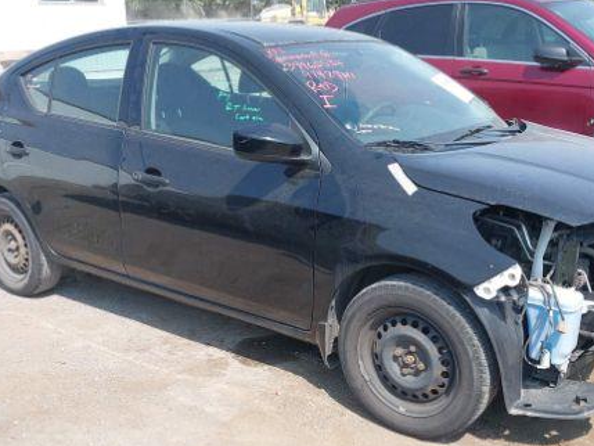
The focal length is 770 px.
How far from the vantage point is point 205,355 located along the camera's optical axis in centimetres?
436

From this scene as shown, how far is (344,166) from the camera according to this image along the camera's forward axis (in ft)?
11.4

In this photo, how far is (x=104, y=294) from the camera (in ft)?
17.7

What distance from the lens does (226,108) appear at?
3961 mm

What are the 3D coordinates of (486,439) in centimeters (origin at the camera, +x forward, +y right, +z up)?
(346, 86, -99)

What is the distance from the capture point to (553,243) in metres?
3.26

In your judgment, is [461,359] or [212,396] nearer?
[461,359]

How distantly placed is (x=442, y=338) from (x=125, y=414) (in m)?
1.59

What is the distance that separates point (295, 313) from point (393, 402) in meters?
0.64

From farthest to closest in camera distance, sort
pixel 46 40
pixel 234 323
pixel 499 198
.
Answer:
pixel 46 40
pixel 234 323
pixel 499 198

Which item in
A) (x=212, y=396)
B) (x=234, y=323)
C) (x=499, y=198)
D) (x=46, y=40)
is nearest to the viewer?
(x=499, y=198)

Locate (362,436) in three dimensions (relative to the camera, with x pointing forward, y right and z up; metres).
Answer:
(3.50, 0.30, -0.98)

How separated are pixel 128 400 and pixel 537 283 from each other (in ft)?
6.85

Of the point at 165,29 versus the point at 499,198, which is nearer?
the point at 499,198

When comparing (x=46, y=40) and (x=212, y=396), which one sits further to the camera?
(x=46, y=40)

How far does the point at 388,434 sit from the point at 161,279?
1554 millimetres

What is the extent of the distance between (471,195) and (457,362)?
0.70 m

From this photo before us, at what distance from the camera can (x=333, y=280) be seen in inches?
139

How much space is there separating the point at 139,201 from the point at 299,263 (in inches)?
42.4

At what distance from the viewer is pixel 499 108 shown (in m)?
6.97

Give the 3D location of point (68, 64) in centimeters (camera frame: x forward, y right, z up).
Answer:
(480, -141, 97)

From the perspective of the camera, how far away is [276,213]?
143 inches

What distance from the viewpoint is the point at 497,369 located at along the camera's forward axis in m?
3.20
